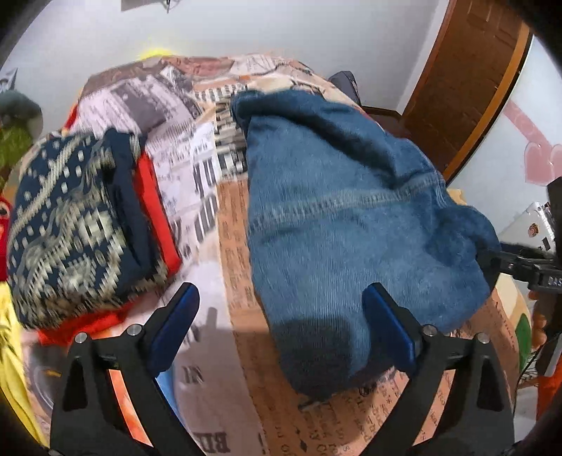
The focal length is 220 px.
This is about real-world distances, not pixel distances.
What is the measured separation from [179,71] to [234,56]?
0.176m

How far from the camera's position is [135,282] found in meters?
0.152

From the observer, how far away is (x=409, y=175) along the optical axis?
0.560 ft

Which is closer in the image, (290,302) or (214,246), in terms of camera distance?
(290,302)

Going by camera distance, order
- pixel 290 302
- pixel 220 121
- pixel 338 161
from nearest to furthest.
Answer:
pixel 290 302
pixel 338 161
pixel 220 121

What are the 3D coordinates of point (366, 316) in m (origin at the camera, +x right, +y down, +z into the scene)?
(0.046, 0.049, 0.104)

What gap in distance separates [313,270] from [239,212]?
108mm

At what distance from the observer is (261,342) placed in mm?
138

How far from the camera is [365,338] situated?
0.338ft

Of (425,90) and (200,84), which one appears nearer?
(200,84)

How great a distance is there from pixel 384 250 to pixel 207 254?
0.147 meters

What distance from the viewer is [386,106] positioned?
5.507 ft

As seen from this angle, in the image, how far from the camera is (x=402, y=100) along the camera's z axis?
5.362ft

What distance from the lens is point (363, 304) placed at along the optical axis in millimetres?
109

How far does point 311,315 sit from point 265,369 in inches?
2.36

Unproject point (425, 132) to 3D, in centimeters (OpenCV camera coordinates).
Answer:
(132.1, -87.6, 152.6)

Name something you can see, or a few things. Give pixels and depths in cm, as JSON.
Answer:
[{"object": "jeans", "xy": [344, 225], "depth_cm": 14.4}]

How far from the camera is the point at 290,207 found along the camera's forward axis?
0.144 metres
